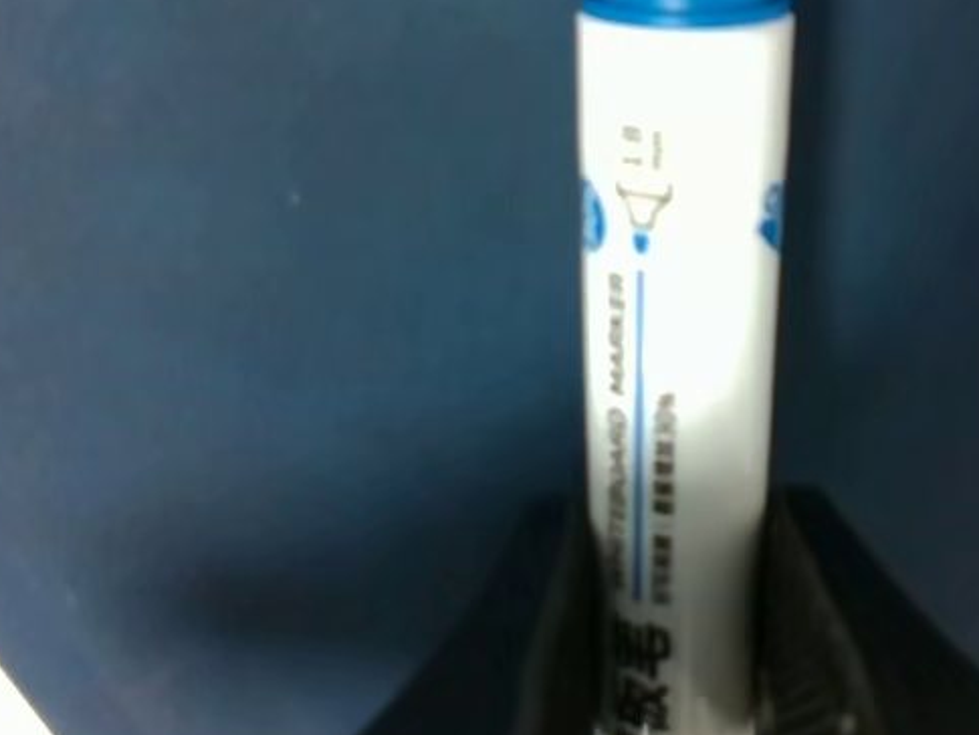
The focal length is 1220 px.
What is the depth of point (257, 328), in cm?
12.4
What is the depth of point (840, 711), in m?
0.086
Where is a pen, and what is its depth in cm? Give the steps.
Position in the image: (679, 295)
Edges: (584, 331), (776, 331)
Span in pixels = 776 - 584 = 192 px
Physical span ≈ 1.6 cm
Distance = focal length * physical span / span in pixels = 1220 * 1.6 / 192 = 10.2 cm
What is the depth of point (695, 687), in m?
0.108
